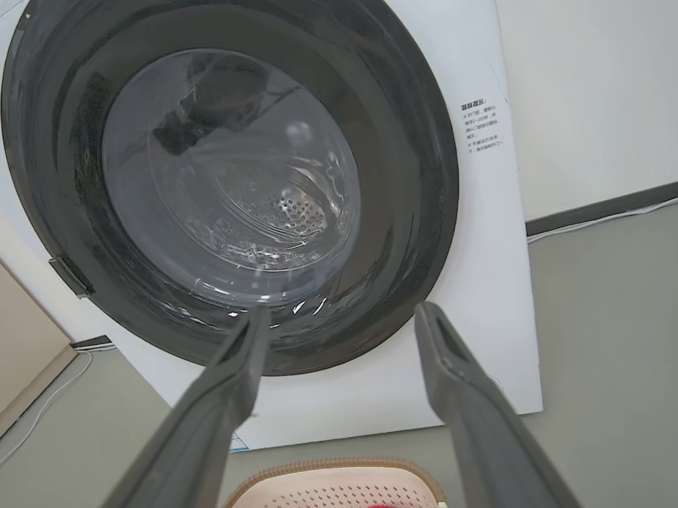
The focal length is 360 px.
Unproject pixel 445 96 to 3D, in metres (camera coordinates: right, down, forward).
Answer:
(0.091, -0.134, 0.303)

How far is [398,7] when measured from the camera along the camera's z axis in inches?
10.98

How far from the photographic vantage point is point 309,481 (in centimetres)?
46.2

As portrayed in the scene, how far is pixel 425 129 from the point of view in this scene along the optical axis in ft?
1.01

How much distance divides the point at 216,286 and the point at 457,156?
1.118 ft

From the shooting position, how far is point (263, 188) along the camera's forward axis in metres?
0.44

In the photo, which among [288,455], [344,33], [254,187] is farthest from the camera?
[288,455]

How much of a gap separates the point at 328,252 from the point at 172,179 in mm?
211

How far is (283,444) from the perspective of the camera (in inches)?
24.99

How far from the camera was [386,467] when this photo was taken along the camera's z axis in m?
0.42

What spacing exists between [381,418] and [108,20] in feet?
1.94

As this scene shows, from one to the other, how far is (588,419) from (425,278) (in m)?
0.38

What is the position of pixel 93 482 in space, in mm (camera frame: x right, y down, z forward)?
(-510, 478, 723)

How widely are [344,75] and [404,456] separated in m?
0.55

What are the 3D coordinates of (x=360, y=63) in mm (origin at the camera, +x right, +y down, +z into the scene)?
(17, -155, 288)

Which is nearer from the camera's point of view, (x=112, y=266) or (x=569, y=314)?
(x=112, y=266)

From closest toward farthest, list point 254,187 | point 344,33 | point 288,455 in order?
1. point 344,33
2. point 254,187
3. point 288,455

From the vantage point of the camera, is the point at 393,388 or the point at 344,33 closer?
the point at 344,33

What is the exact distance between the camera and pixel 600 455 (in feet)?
1.57

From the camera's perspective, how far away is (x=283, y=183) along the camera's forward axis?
0.43 meters

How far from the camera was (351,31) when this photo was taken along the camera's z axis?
27.6cm

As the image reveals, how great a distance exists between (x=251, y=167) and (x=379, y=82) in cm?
19.2

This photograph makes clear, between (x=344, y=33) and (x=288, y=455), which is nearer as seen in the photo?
(x=344, y=33)
